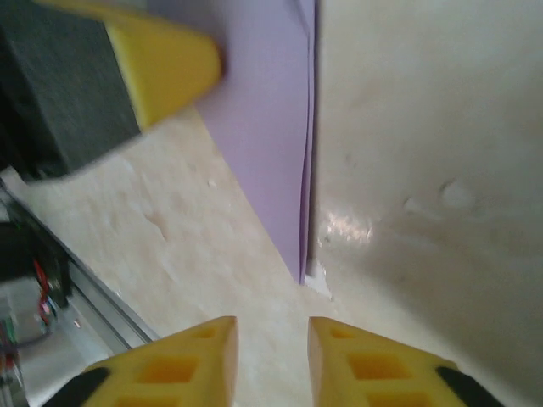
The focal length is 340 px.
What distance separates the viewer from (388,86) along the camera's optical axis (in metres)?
0.092

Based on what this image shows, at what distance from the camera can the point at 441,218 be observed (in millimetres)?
90

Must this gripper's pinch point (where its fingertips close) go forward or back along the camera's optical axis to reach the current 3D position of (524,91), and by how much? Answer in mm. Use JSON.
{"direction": "back", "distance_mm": 20}

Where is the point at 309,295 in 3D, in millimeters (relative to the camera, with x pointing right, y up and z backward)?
(14, -34, -127)

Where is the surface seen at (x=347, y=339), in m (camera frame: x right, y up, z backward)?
(0.017, -0.030, -0.076)

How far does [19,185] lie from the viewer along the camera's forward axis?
42.1 cm

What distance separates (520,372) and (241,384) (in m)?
0.125

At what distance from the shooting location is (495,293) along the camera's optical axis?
0.085 meters

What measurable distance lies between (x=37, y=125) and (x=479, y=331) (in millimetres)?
155

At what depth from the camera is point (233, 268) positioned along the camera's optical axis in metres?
0.155

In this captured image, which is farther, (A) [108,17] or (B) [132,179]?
(B) [132,179]

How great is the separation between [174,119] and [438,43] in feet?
0.398

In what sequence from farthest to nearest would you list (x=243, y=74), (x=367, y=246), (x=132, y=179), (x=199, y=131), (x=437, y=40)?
1. (x=132, y=179)
2. (x=199, y=131)
3. (x=243, y=74)
4. (x=367, y=246)
5. (x=437, y=40)

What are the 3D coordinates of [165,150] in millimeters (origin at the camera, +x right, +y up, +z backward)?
(-55, 30, -175)

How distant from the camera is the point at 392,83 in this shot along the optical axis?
0.301ft

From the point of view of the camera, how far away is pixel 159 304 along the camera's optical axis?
0.216 metres

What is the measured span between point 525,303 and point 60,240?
1.259 ft

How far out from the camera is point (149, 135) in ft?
0.598

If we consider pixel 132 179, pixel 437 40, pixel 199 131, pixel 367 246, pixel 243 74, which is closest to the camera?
pixel 437 40

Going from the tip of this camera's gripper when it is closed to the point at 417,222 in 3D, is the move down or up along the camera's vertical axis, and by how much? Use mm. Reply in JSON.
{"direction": "up", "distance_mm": 31}

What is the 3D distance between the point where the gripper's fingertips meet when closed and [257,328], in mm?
63

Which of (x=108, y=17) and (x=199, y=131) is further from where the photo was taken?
(x=199, y=131)

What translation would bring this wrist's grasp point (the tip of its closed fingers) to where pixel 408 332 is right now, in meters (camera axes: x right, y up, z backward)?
(0.042, -0.004, -0.010)

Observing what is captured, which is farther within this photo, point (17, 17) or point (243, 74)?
point (243, 74)

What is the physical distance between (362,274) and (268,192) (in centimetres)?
4.7

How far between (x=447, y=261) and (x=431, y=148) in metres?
0.031

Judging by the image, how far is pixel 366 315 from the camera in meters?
0.112
